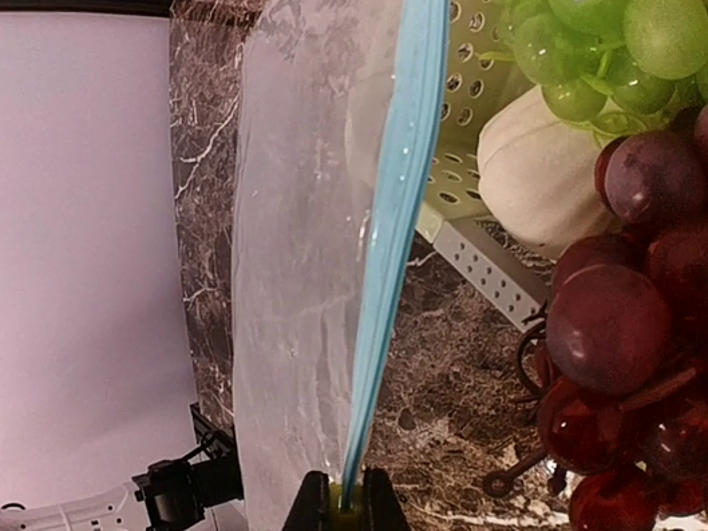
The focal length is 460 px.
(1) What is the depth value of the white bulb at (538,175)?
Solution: 0.124 metres
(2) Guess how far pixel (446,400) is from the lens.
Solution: 0.267 metres
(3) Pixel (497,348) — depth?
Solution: 0.235 metres
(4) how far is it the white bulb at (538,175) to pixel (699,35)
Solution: 0.067 metres
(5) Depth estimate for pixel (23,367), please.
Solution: 0.569 metres
